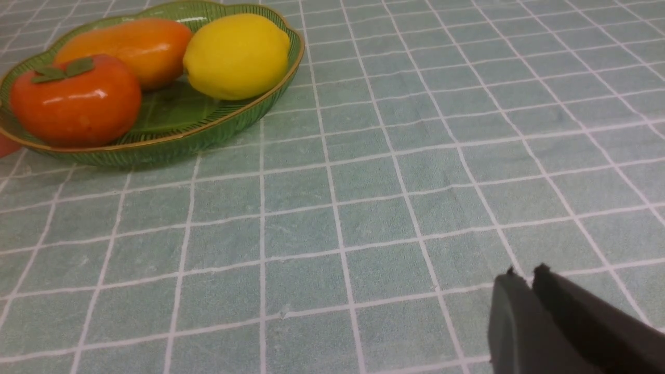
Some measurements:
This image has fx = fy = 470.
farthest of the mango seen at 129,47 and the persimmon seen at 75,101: The mango
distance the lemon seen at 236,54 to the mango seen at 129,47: 9.7 centimetres
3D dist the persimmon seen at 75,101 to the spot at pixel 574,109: 36.3 centimetres
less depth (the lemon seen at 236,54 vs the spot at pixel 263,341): The spot at pixel 263,341
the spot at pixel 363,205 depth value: 30.7 centimetres
